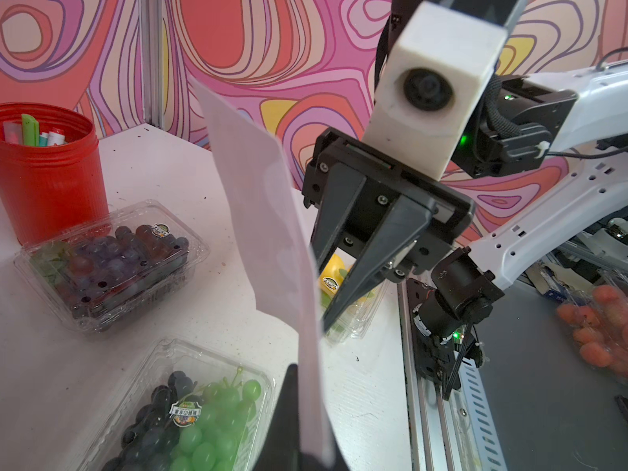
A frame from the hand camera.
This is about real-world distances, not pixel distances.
Operator: how far away is point 291,47 from point 299,439
Roughly is fine.
Robot: 676 millimetres.
Operator: Would you say point 291,47 lies more than 900 millimetres from where the camera is? Answer yes or no.
Robot: No.
Operator: Does point 219,345 appear closer to the camera than point 524,201 in this picture? Answer yes or no.
Robot: Yes.
Operator: Straight-line distance, point 524,201 to point 219,345? Roughly is fine.
Robot: 727 millimetres.
